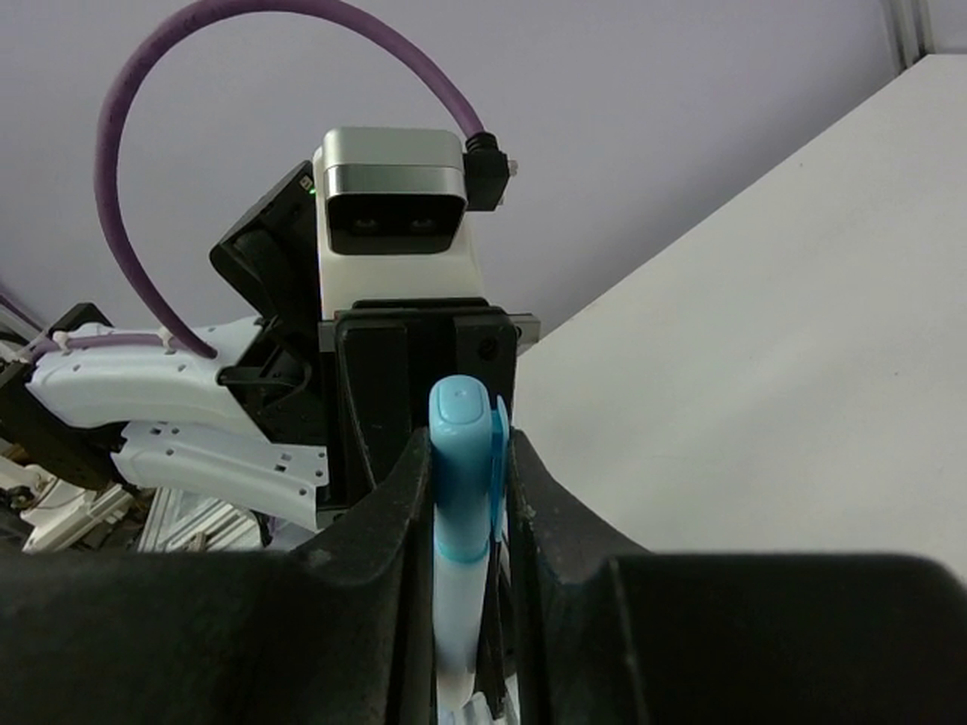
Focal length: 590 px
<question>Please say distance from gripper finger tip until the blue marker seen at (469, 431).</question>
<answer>Around 2.1 centimeters</answer>
